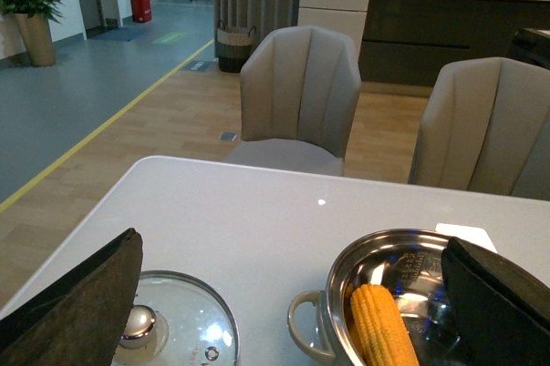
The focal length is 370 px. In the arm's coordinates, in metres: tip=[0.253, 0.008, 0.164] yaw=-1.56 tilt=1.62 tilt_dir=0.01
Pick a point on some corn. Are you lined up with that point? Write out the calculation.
Corn: at (389, 353)
Spot straight below the gripper: below the image
Gap right in the image ≈ 0.118 m
Gap up in the image ≈ 0.133 m
Image right, in the arm's axes = (cos(yaw), sin(yaw)) = (cos(-1.56), sin(-1.56)) = (0.011, -1.000)
Image up, in the arm's axes = (-sin(yaw), cos(yaw)) = (1.000, 0.011)
Move = gap right × image right + gap up × image up = 0.118 × (0.011, -1.000) + 0.133 × (1.000, 0.011) = (0.134, -0.117) m
Goal = tip + move = (0.253, 0.008) + (0.134, -0.117) = (0.387, -0.109) m
Length of the move = √(0.134² + (-0.117)²) = 0.178 m
Lined up (within 0.02 m)? 0.178 ≥ 0.02, so no
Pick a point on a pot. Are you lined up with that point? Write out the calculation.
Pot: at (395, 259)
Spot straight below the gripper: below the image
Gap right in the image ≈ 0.162 m
Gap up in the image ≈ 0.251 m
Image right, in the arm's axes = (cos(yaw), sin(yaw)) = (cos(-1.56), sin(-1.56)) = (0.011, -1.000)
Image up, in the arm's axes = (-sin(yaw), cos(yaw)) = (1.000, 0.011)
Move = gap right × image right + gap up × image up = 0.162 × (0.011, -1.000) + 0.251 × (1.000, 0.011) = (0.253, -0.159) m
Goal = tip + move = (0.253, 0.008) + (0.253, -0.159) = (0.506, -0.151) m
Length of the move = √(0.253² + (-0.159)²) = 0.299 m
Lined up (within 0.02 m)? 0.299 ≥ 0.02, so no
